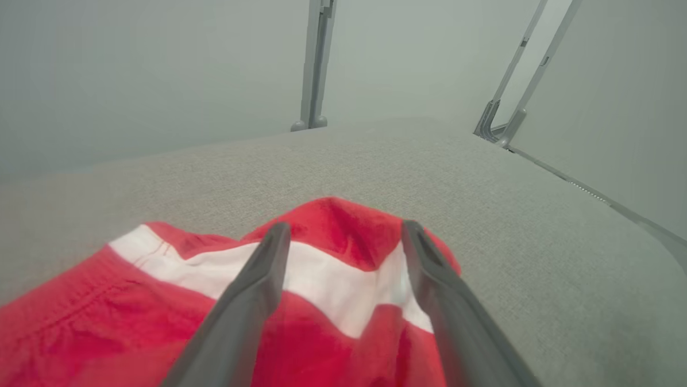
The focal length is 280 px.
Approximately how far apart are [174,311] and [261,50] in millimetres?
561

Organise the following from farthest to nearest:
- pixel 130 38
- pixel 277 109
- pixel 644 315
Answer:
pixel 277 109
pixel 130 38
pixel 644 315

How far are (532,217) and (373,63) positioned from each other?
0.60 metres

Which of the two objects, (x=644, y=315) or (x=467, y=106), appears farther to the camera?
(x=467, y=106)

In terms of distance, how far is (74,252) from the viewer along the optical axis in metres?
0.17

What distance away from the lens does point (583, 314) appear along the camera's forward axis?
0.709 feet

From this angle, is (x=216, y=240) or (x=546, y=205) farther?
(x=546, y=205)

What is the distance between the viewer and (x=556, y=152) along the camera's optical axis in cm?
99.0

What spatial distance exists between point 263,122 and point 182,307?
58.2cm

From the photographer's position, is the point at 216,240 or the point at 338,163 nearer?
the point at 216,240

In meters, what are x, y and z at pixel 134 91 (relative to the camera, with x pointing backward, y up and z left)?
(-0.482, 0.171, 0.351)

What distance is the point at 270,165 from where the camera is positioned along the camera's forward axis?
293 mm

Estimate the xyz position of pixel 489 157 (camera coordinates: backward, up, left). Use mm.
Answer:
(-443, 57, -230)

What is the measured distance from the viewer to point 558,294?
0.748 feet

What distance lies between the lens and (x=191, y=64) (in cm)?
51.5

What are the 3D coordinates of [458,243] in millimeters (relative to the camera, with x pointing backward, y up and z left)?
(-247, -45, -102)

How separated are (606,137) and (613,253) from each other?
0.79m

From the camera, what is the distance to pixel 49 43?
1.257 feet

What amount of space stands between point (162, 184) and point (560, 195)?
1.590 feet

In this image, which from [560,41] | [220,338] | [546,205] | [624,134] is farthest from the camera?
[560,41]

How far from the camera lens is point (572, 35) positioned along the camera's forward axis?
0.91m

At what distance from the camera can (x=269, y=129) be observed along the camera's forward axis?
691 mm

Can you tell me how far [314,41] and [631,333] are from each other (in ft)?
2.28
